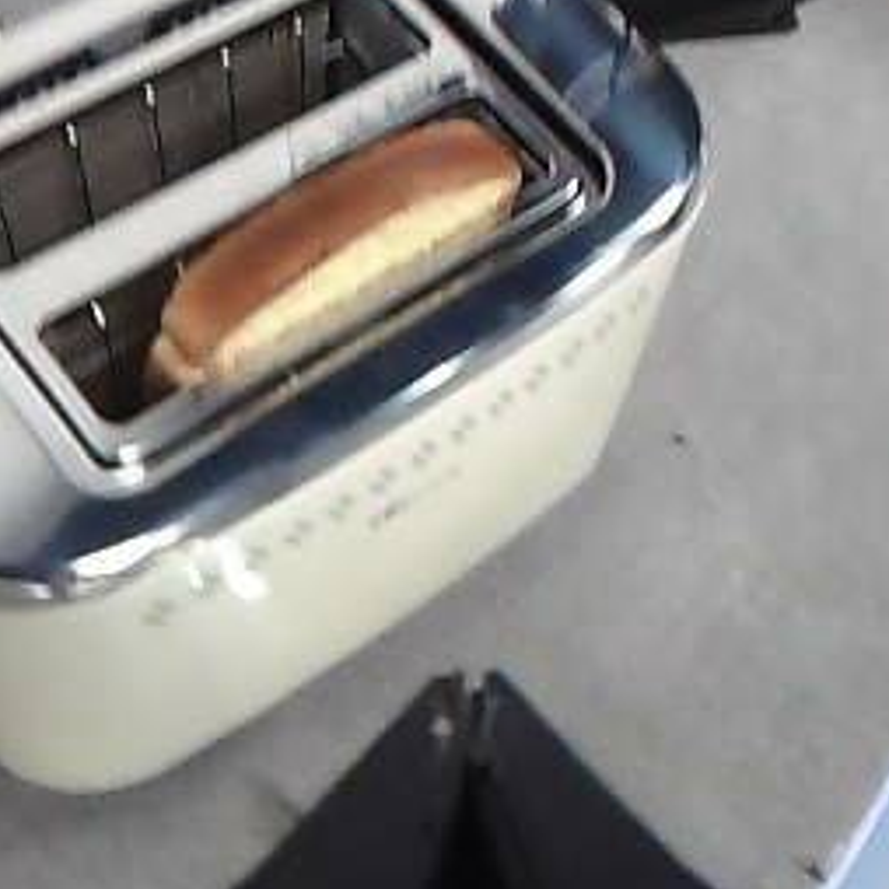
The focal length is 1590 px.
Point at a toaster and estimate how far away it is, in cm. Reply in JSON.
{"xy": [110, 568], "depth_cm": 35.3}
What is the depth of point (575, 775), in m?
0.11
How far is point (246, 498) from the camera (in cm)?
36.6
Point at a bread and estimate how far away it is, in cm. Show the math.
Pixel: (421, 194)
Opposite edges: (283, 193), (357, 312)
Apparent span = sqrt((357 - 283)^2 + (312 - 193)^2) = 140 px
Physical span ≈ 3.4 cm
Depth = focal length * physical span / apparent span = 1590 * 3.4 / 140 = 38.6 cm
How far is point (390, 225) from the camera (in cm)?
39.6
